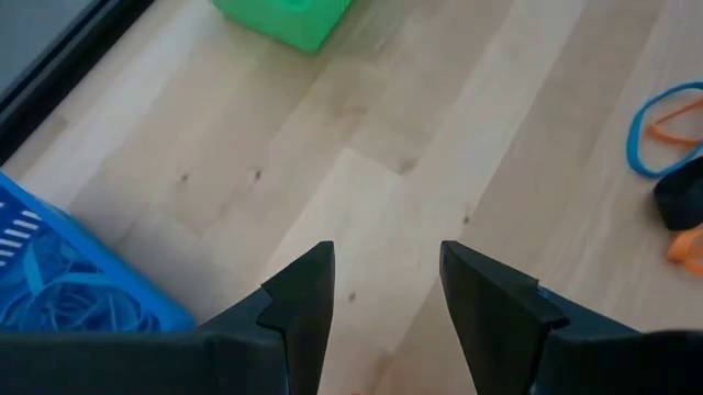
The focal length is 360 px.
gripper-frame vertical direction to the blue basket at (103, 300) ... down
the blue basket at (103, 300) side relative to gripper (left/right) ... left
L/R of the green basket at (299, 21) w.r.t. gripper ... left
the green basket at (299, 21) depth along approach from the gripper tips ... 0.15 m
